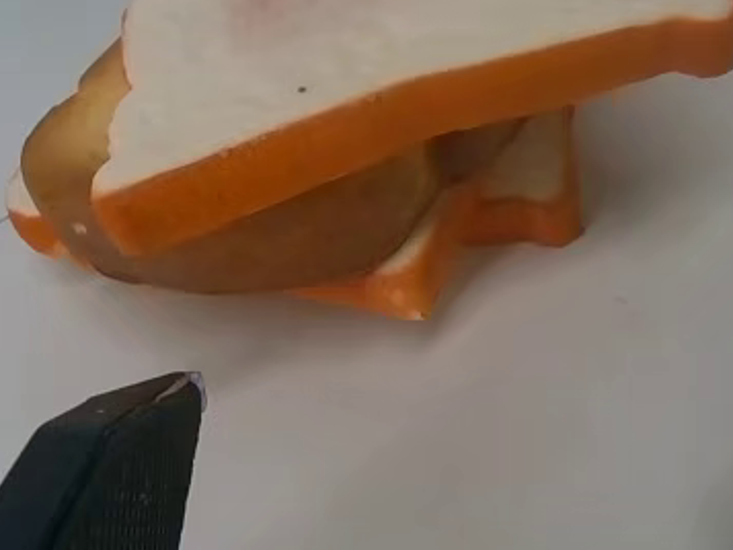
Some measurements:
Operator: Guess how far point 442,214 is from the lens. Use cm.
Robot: 15.3
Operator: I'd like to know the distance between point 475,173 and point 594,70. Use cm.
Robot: 4.1
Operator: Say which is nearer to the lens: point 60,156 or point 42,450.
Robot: point 42,450
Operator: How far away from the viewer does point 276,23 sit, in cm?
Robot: 15.9
